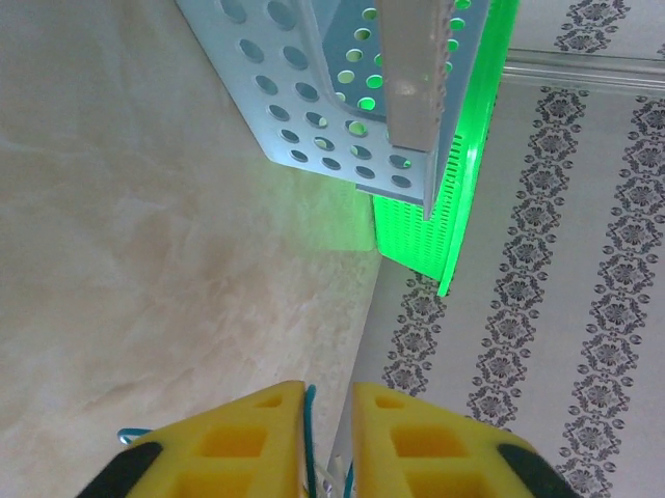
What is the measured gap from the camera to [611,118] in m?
0.62

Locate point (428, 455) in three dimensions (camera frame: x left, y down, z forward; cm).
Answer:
(-1.9, 3.7, 7.3)

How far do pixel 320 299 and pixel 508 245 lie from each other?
41.2cm

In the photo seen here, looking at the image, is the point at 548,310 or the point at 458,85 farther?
the point at 548,310

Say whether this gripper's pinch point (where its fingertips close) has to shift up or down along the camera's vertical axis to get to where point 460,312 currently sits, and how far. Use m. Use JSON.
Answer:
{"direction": "down", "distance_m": 0.060}

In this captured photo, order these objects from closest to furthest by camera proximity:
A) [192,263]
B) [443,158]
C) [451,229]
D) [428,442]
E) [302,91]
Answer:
[428,442], [302,91], [192,263], [443,158], [451,229]

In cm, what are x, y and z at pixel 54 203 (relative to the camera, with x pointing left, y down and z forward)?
(6.8, -1.2, 10.2)

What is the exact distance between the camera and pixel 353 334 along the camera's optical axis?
1.727ft

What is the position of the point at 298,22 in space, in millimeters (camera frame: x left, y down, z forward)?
(7, -61, 107)

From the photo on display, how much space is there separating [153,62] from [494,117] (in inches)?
26.02

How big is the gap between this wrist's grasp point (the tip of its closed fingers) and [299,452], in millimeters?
18

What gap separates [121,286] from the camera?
5.11 inches

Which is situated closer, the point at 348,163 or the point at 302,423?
the point at 302,423

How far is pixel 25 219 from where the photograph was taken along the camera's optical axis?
9.6 centimetres

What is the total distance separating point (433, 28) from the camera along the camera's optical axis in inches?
3.22

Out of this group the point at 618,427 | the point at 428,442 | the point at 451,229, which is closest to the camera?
the point at 428,442

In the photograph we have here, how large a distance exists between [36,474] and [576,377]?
0.65 meters

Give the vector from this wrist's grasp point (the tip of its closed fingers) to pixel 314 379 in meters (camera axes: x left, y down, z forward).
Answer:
(0.012, 0.087, 0.295)

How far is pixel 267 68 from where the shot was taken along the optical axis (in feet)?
0.43

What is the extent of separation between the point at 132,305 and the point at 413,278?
0.57 metres

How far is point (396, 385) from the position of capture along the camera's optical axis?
2.118 feet

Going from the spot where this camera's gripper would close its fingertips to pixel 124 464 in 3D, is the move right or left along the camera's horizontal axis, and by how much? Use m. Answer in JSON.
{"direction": "left", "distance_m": 0.030}

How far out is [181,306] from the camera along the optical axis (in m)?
0.16

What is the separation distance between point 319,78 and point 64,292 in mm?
95

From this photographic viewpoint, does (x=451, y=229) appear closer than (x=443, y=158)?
No

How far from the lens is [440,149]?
0.622 feet

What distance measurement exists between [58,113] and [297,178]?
0.15 metres
